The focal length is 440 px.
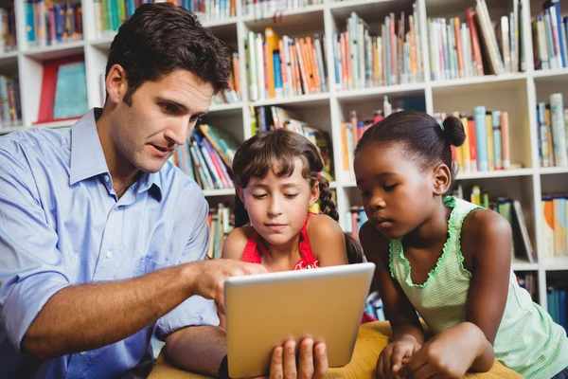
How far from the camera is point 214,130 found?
2609 millimetres

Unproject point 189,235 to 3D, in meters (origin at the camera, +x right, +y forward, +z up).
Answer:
(-0.29, 1.35, -0.14)

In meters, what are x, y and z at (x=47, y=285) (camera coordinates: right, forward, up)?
(-0.46, 0.86, -0.19)

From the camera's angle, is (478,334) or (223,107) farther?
(223,107)

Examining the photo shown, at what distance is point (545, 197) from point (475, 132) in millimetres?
487

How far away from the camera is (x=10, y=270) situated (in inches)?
35.9

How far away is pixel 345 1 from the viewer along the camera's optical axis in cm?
233

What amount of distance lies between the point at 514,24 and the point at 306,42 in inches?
41.2

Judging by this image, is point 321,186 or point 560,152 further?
point 560,152

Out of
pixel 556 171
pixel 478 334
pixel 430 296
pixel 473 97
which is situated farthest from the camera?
pixel 473 97

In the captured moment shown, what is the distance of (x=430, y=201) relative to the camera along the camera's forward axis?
1088 mm

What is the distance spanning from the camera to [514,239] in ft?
7.66

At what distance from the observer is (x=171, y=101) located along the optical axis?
3.92ft

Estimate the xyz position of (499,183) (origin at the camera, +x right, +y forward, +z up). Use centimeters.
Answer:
(125, 255, 4)

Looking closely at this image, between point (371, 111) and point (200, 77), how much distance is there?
165 cm

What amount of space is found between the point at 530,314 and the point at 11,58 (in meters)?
3.10

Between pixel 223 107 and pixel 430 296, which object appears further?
pixel 223 107

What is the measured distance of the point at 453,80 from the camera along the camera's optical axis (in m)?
2.24

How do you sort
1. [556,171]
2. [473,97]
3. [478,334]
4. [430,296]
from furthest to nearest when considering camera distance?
[473,97] > [556,171] > [430,296] > [478,334]

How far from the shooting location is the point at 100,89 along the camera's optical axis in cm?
273

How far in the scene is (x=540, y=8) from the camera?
2412 millimetres

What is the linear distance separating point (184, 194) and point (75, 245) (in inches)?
13.6

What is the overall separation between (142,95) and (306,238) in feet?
2.20
